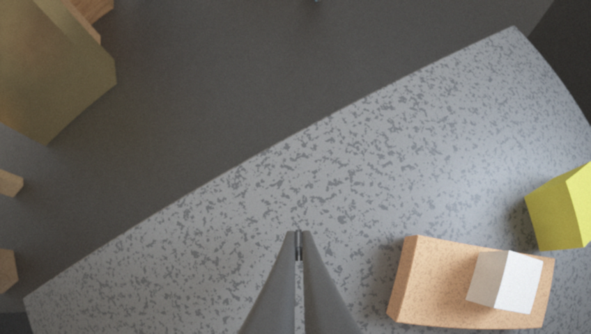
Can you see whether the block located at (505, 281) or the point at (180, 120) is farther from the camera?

Of the block located at (505, 281) and the point at (180, 120), the one farther from the camera is the point at (180, 120).

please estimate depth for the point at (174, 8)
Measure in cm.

The estimated depth of the point at (174, 8) from the camera is 157.9 cm.

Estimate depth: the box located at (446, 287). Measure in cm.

From the viewpoint of this photo, the box located at (446, 287) is 14.3 cm away.

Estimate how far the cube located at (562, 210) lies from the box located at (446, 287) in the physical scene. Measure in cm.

The direct distance between the box located at (446, 287) and the cube located at (562, 210) works out to 12.2 cm.

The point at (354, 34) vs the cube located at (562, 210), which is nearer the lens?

The point at (354, 34) and the cube located at (562, 210) differ in depth, and the closer of them is the cube located at (562, 210).

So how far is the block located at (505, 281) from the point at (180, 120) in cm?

The estimated distance from the point at (180, 120) to the block located at (505, 281) is 138.2 cm.

